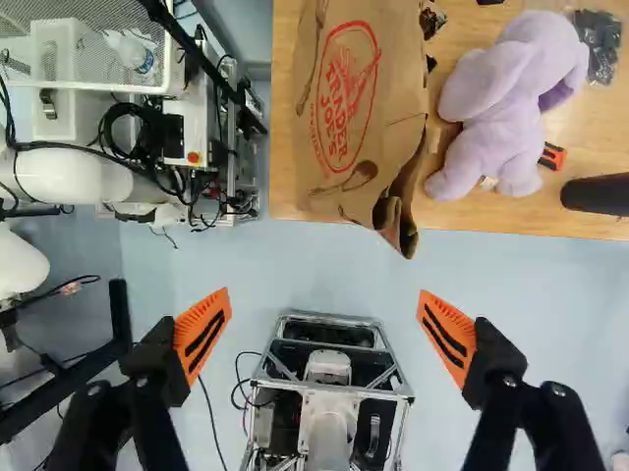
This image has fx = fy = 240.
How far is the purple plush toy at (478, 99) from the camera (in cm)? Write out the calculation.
Real span ≈ 17.5 cm
Edge pixels: (444, 85), (542, 125)
Apparent span = sqrt((542 - 444)^2 + (125 - 85)^2) = 106 px
Distance from the camera = focal length * real span / apparent span = 240 * 17.5 / 106 = 39.6 cm
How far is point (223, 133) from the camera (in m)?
0.76
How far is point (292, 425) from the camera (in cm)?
88.6
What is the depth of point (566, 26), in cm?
31.0
